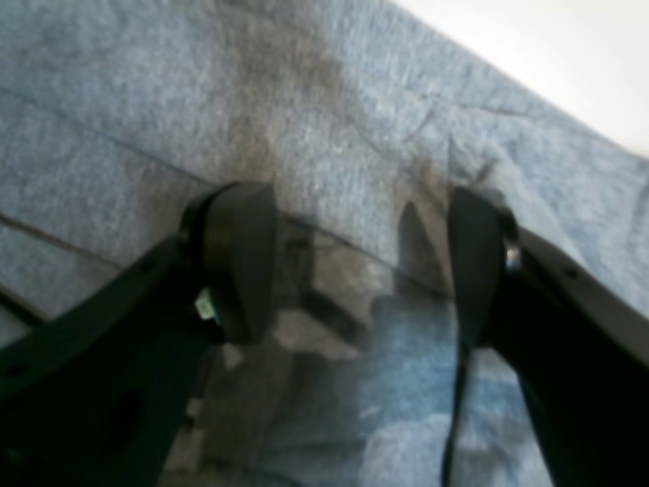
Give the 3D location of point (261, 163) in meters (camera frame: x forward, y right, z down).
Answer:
(0.144, -0.023, -0.030)

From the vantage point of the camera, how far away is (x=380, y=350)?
0.15 m

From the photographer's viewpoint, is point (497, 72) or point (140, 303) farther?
point (497, 72)

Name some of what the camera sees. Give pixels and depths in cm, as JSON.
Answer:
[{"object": "t-shirt", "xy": [93, 122], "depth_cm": 15.1}]

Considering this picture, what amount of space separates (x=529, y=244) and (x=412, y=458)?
0.12 m

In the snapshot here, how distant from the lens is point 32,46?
148mm

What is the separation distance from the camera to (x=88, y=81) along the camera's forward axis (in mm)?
147

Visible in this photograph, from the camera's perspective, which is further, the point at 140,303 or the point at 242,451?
the point at 242,451

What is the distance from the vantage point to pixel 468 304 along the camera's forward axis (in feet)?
0.32

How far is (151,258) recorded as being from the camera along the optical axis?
8.7cm

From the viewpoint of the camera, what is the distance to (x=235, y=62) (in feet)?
0.46

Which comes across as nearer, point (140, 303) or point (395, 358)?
point (140, 303)

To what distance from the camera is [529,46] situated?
13.7 cm

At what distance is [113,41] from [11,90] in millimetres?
47

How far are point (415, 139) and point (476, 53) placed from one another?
1.65 inches

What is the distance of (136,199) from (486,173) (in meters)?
0.14

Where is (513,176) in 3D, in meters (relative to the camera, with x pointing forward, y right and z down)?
(0.135, 0.072, -0.025)

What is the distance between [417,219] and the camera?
0.14 metres
